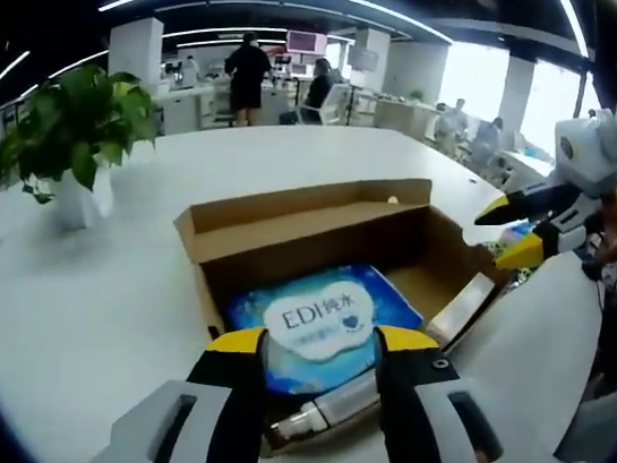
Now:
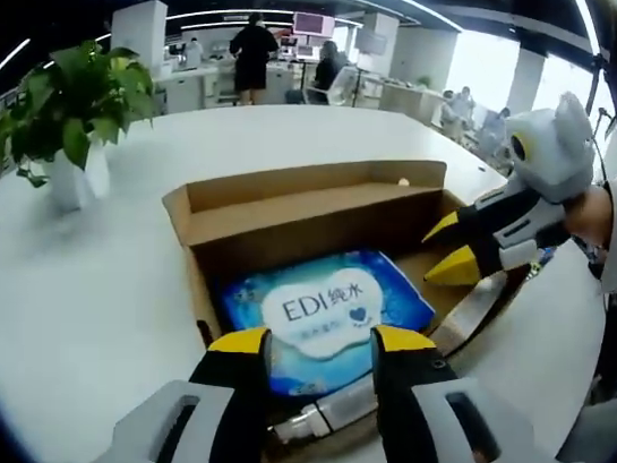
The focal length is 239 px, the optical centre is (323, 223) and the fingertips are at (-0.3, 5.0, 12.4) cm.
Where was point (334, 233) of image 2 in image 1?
[329, 249]
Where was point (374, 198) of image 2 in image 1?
[365, 216]
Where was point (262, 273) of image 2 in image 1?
[263, 287]
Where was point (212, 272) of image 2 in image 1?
[218, 286]
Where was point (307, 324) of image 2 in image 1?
[304, 331]
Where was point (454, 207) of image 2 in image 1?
[439, 222]
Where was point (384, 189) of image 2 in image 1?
[374, 207]
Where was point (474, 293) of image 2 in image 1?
[458, 300]
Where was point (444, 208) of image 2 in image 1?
[431, 222]
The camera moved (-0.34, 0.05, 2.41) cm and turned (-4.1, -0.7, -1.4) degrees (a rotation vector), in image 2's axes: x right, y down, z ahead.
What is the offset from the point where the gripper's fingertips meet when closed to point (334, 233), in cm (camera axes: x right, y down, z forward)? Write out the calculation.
In image 1: (329, 249)
Lens distortion: small
Without the rotation = (329, 249) rotated by (4.1, 0.7, 1.4) degrees = (331, 232)
Parallax in x = 331 - 334 = -3 px, too small to triangulate
Depth ≈ 22.1 cm
Right of the camera = (x - centre x) × depth / focal length = (334 - 323) × 22.1 / 239 = 1.0 cm
Down from the camera = (y - centre y) × depth / focal length = (233 - 223) × 22.1 / 239 = 0.9 cm
Offset = (right, down, depth) - fingertips = (1.0, 0.9, 22.1) - (-0.3, 5.0, 12.4) = (1.3, -4.1, 9.7) cm
Between the fingers? no
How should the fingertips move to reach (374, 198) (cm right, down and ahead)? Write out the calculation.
In image 1: (365, 216)
Lens distortion: small
Without the rotation = (365, 216) rotated by (4.1, 0.7, 1.4) degrees = (369, 200)
Parallax in x = 369 - 374 = -5 px, too small to triangulate
Depth ≈ 24.3 cm
Right of the camera = (x - centre x) × depth / focal length = (374 - 323) × 24.3 / 239 = 5.2 cm
Down from the camera = (y - centre y) × depth / focal length = (198 - 223) × 24.3 / 239 = -2.5 cm
Offset = (right, down, depth) - fingertips = (5.2, -2.5, 24.3) - (-0.3, 5.0, 12.4) = (5.5, -7.5, 11.9) cm
Between the fingers? no
